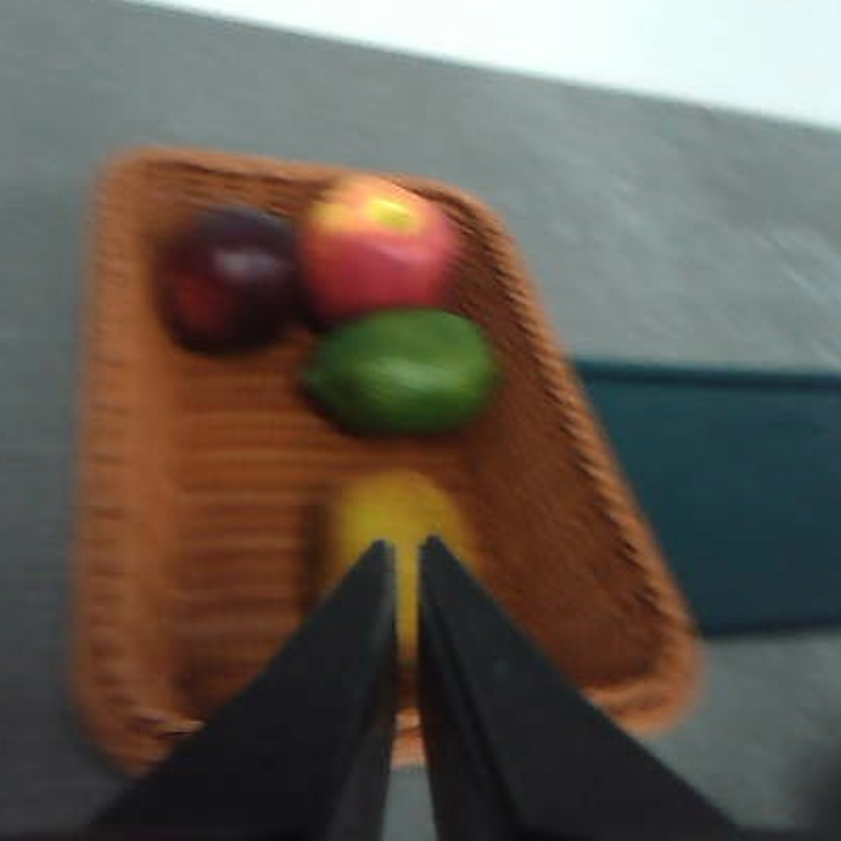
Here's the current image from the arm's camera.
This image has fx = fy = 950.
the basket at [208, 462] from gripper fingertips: 26.9 centimeters
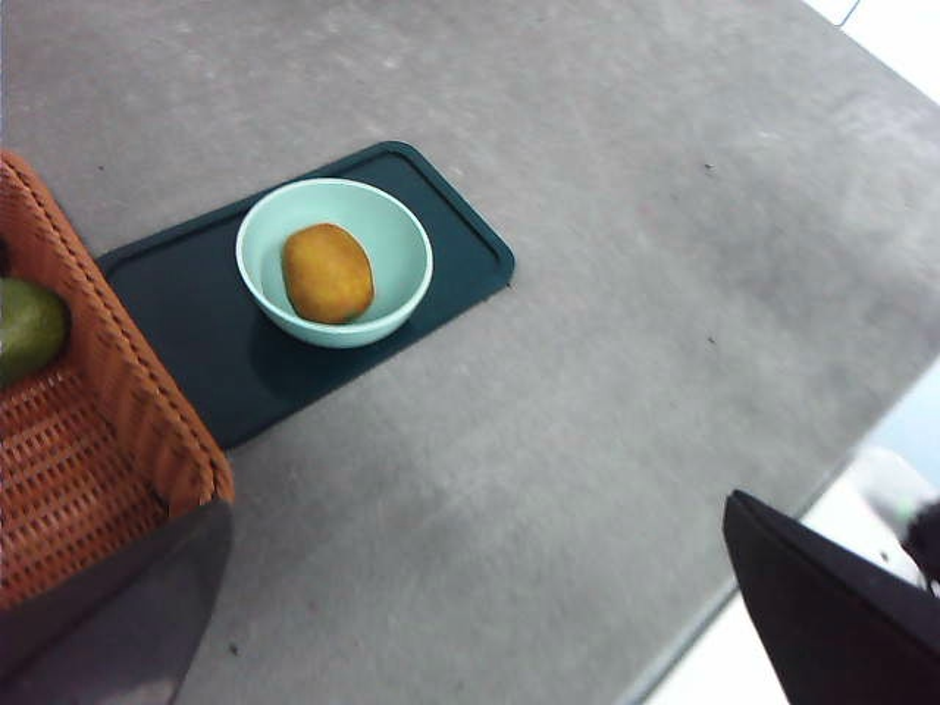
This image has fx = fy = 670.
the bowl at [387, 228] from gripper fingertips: 37.0 centimeters
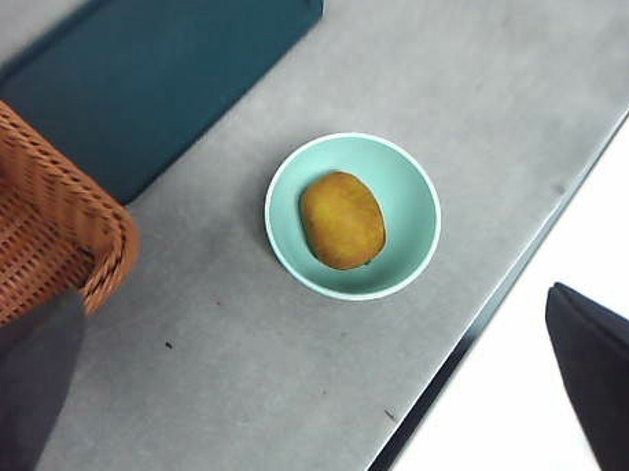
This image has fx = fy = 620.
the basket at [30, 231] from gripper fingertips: 39.1 centimeters
